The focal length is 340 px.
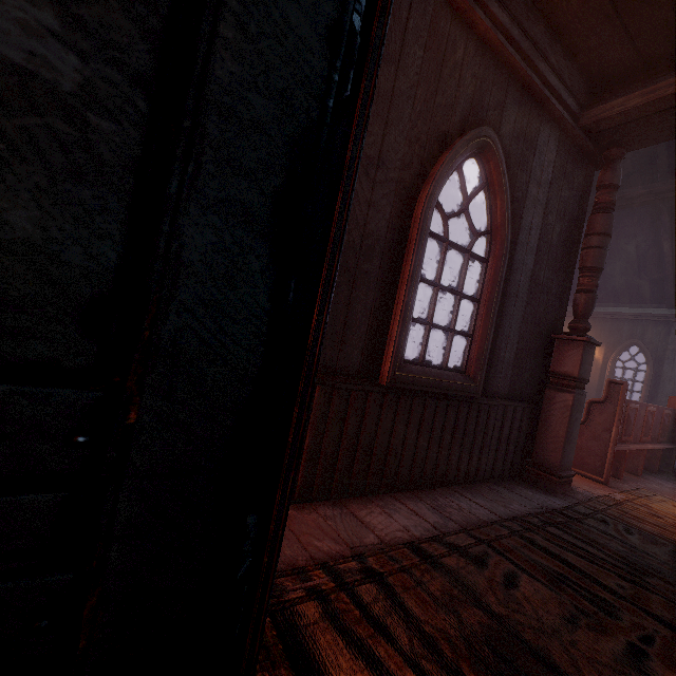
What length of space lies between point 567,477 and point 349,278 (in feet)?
10.9

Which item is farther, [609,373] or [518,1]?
[609,373]

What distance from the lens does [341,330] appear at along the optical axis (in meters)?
2.33

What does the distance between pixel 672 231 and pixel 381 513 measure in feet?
40.8

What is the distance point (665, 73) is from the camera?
311 cm

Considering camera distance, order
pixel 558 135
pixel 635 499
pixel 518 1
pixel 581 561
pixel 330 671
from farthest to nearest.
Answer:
pixel 635 499 → pixel 558 135 → pixel 518 1 → pixel 581 561 → pixel 330 671

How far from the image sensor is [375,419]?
2.53 m

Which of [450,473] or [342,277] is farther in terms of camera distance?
[450,473]

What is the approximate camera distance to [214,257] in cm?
62

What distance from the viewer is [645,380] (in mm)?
10758

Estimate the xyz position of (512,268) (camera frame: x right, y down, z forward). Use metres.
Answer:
(1.73, -0.69, 3.35)

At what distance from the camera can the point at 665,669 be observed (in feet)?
4.68

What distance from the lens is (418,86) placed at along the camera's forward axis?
2459 mm

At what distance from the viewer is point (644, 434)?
16.6ft

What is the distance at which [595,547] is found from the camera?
2408 millimetres

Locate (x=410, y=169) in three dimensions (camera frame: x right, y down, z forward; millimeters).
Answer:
(536, -1247, 2502)

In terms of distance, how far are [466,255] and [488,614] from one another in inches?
98.5

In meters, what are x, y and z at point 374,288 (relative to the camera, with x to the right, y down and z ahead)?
(0.26, -0.35, 2.44)

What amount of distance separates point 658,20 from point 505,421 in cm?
377

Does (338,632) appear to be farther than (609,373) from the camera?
No

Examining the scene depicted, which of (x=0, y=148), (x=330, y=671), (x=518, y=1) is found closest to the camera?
(x=0, y=148)

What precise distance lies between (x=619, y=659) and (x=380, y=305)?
211cm

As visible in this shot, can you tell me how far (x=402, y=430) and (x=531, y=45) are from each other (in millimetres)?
3547
